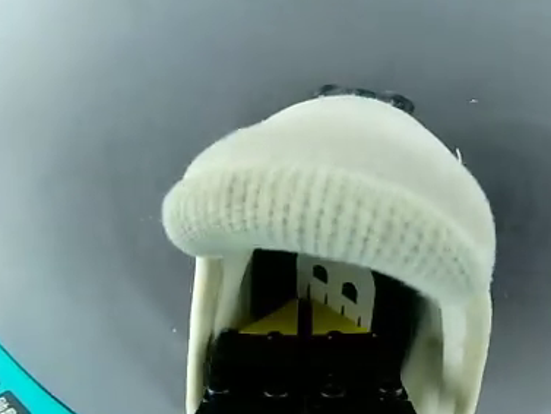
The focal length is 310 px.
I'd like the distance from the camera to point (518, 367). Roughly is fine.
12 centimeters.
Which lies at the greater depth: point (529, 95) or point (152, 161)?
Point (152, 161).
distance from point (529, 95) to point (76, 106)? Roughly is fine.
30 centimeters.
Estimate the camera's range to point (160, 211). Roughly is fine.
17 centimeters.
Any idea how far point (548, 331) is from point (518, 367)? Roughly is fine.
3 centimeters.
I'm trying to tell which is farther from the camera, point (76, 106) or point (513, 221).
Point (76, 106).
